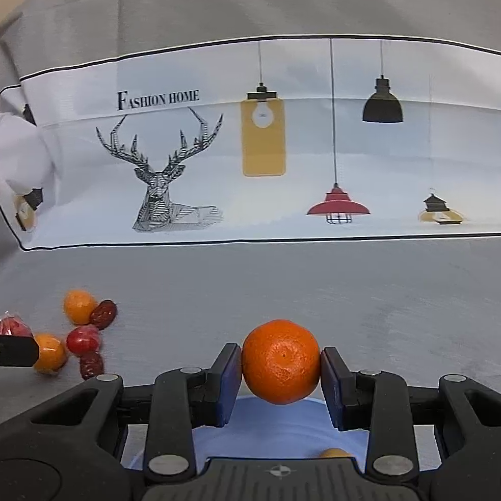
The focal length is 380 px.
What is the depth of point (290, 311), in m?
0.359
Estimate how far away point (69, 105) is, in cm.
47.7
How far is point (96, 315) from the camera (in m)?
0.341
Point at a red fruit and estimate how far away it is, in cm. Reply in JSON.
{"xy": [82, 340], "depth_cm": 30.8}
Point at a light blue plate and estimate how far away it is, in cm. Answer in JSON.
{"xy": [261, 430], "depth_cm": 25.3}
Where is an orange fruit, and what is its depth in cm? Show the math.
Position in the image: (281, 354)
Edge pixels: (280, 319), (280, 404)
Apparent size = 404 − 319 = 85 px
Real size ≈ 3.2 cm
Depth = focal length × real size ÷ apparent size = 380 × 3.2 ÷ 85 = 14.3 cm
